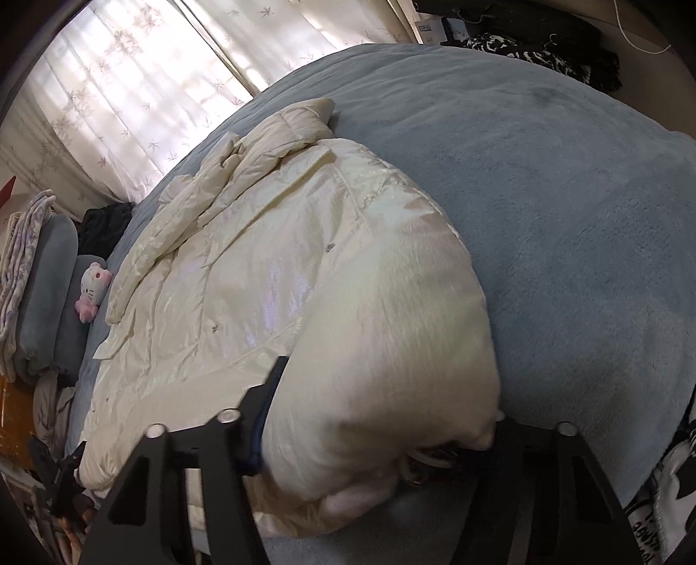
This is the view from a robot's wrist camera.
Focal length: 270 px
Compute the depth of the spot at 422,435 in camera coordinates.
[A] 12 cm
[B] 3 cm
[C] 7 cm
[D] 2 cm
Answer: [C]
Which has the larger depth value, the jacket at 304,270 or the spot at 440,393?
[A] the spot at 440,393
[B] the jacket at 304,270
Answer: [B]
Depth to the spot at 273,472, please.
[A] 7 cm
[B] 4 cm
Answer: [A]
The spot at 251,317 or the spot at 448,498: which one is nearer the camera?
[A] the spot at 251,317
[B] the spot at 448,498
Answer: [B]
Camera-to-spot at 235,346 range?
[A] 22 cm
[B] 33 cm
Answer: [A]
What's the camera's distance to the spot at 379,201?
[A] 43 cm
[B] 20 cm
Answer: [B]
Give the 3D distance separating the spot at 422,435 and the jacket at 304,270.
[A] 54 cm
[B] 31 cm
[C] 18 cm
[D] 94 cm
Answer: [C]
